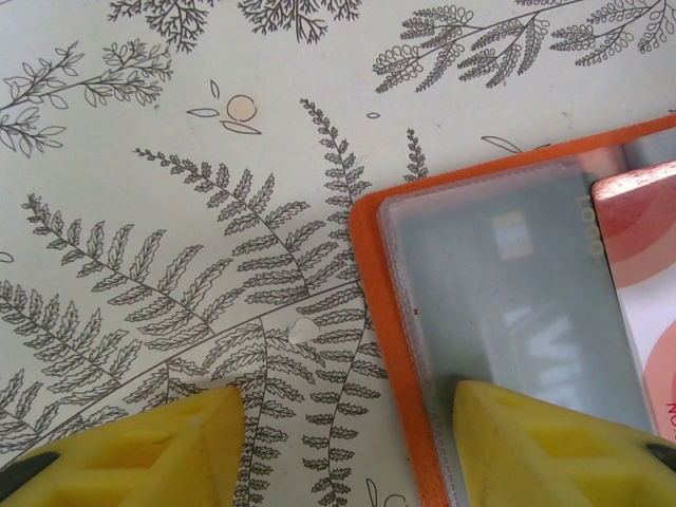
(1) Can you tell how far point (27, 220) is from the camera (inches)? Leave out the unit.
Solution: 3.9
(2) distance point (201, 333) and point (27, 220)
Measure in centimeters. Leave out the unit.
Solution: 5.1
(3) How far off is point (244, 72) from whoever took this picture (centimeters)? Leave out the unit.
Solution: 10.5
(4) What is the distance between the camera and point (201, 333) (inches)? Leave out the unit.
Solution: 3.9
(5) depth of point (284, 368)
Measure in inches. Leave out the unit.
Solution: 3.9
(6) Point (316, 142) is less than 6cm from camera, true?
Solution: No
